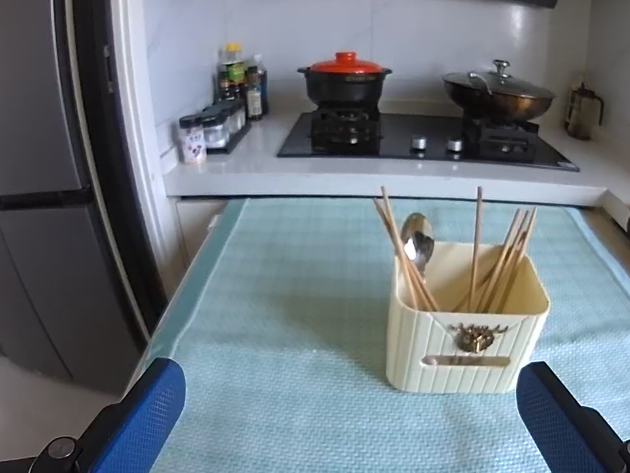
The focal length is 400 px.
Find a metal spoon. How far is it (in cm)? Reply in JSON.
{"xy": [417, 234], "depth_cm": 44.1}
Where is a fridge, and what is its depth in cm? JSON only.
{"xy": [17, 121], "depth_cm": 66.9}
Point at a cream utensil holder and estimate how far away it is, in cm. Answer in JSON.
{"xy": [428, 357], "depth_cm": 39.1}
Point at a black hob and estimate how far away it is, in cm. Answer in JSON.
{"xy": [371, 136], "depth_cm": 99.0}
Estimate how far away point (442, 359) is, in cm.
39.2
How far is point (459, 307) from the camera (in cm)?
44.7
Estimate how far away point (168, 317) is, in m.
0.520
